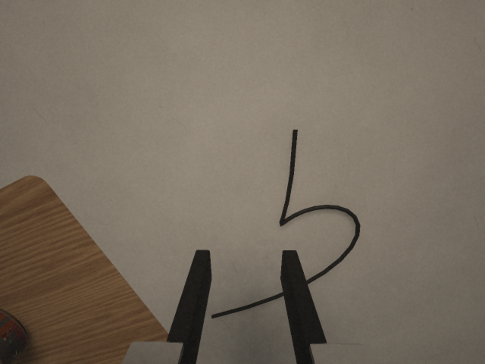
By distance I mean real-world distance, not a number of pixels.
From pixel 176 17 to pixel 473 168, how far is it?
0.784ft

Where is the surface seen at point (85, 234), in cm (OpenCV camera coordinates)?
(-14.2, 4.8, 19.8)

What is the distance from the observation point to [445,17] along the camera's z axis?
0.437ft

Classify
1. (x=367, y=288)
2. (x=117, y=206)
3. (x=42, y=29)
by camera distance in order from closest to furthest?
(x=42, y=29), (x=117, y=206), (x=367, y=288)

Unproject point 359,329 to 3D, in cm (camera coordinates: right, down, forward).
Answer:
(12.5, 15.7, 23.2)

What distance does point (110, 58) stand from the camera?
0.146m

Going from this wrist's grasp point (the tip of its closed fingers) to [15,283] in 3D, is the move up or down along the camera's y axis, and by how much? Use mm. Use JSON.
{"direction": "down", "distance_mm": 52}

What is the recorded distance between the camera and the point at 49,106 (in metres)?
0.158

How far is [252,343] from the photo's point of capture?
0.245 metres

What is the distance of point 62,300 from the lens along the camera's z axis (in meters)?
0.228

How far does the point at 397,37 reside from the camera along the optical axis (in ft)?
0.451

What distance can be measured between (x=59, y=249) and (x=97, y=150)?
0.112m

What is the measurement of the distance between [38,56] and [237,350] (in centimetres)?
32.5

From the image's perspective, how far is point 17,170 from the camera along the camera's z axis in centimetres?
17.7

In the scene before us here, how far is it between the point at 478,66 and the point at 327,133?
101 mm

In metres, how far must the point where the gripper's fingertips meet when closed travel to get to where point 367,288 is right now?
0.151

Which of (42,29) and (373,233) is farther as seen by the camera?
(373,233)

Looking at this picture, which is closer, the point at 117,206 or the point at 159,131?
the point at 159,131

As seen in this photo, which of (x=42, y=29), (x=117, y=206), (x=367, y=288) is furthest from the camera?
(x=367, y=288)

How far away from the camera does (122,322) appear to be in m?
0.238

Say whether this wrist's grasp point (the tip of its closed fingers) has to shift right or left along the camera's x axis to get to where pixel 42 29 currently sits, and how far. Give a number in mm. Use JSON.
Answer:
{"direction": "left", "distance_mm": 131}

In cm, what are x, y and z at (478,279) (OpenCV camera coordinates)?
(22.1, 9.1, 20.4)

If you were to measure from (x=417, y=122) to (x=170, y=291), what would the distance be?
0.844 feet

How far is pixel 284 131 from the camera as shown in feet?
0.525

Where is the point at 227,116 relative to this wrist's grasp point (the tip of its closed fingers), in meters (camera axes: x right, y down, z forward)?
(-0.013, -0.098, 0.023)

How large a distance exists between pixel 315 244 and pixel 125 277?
0.608ft

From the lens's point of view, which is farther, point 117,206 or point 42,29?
point 117,206
